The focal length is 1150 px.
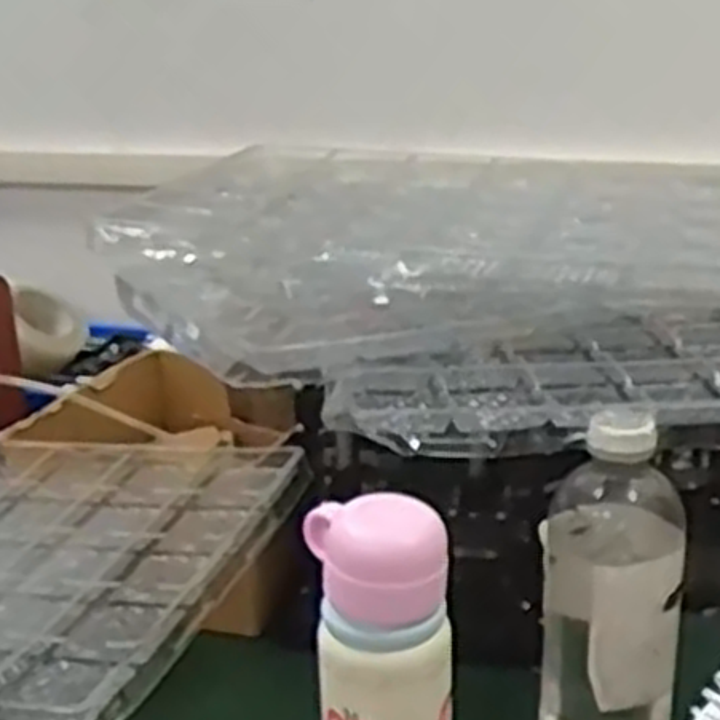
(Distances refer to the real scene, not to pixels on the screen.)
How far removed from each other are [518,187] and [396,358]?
1.032 ft

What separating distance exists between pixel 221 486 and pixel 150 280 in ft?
0.648

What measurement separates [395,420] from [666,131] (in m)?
0.817

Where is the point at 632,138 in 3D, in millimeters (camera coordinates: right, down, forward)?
(324, -263, 1366)

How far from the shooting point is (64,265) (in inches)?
60.95

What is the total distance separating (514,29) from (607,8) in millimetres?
114

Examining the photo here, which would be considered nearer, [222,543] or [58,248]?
[222,543]

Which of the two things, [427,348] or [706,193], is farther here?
[706,193]

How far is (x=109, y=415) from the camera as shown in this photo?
106.7 centimetres

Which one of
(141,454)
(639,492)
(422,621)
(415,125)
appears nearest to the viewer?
(422,621)

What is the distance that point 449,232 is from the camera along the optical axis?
780 millimetres

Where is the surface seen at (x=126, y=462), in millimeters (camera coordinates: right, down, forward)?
(-179, 79, 883)

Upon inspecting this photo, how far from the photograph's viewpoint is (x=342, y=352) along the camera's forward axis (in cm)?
70.7

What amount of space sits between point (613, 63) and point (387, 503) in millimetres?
897

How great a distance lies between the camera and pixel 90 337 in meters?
1.390

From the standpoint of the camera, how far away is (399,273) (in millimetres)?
738

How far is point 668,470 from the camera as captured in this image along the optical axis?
0.958m

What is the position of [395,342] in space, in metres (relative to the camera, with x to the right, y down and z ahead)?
(0.022, -0.011, 0.721)

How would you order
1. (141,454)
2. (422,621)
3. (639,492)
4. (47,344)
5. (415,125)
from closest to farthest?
(422,621) < (639,492) < (141,454) < (47,344) < (415,125)

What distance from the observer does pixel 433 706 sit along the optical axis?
623 millimetres

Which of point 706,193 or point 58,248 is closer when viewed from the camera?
point 706,193

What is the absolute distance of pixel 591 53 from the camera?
1.364 m

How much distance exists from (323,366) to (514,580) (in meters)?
0.298
